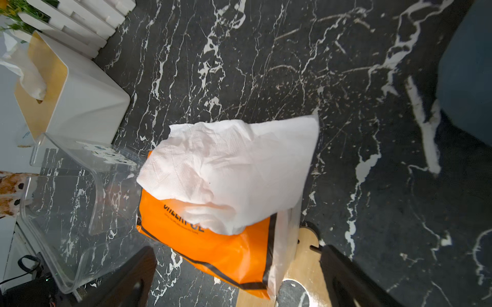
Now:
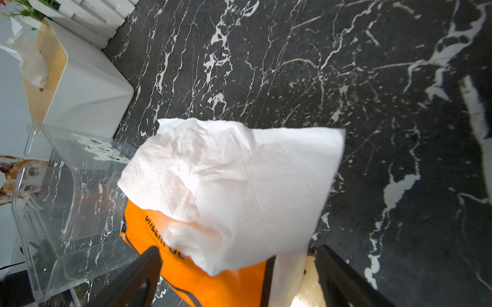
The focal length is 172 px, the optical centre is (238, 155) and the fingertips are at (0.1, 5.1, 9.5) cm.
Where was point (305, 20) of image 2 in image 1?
[286, 32]
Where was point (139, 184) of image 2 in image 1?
[157, 178]
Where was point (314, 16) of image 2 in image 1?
[293, 29]
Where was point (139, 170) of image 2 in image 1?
[155, 166]
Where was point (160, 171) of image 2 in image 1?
[176, 165]
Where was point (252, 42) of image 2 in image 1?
[241, 51]
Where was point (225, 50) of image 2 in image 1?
[218, 58]
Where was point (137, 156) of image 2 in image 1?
[152, 155]
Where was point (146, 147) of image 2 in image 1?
[160, 148]
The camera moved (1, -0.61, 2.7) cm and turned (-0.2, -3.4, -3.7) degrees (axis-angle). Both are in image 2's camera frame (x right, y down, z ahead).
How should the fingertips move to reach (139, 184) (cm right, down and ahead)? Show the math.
Match in image 1: (157, 178)
Lens distortion: small
Corrected for the turn = (157, 178) rotated by (0.2, 3.4, 3.7) degrees = (168, 172)
Disparity in x = 168 − 139 = 29 px
Pixels from centre = 168 − 238 = -70 px
Depth = (focal length × move right − pixels from centre × move ahead) / disparity = (172 × 1 − (-70) × 2.7) / 29 = (172 − (-189)) / 29 = 361 / 29 = 12.4 cm
Right of the camera ≈ -7.2 cm
Down from the camera ≈ 1.9 cm
From the fingertips = (right, down, depth) − fingertips = (-7.2, 1.9, 12.4) − (0.1, 5.1, 9.5) = (-7.3, -3.2, 2.9) cm
Between the fingers? no
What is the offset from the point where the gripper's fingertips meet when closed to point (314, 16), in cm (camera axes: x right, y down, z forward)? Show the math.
Match in image 1: (293, 29)
Lens distortion: small
Corrected for the turn = (293, 29) rotated by (0.2, 3.4, 3.7) degrees = (313, 29)
Disparity in y = 29 − 16 = 13 px
Pixels from centre = 29 − 155 = -126 px
Depth = (focal length × move down − pixels from centre × move ahead) / disparity = (172 × (-0.61) − (-126) × 2.7) / 13 = (-104.92 − (-340.2)) / 13 = 235.28 / 13 = 18.1 cm
Right of the camera ≈ 8.0 cm
Down from the camera ≈ -13.7 cm
From the fingertips = (right, down, depth) − fingertips = (8.0, -13.7, 18.1) − (0.1, 5.1, 9.5) = (7.9, -18.8, 8.6) cm
Between the fingers? no
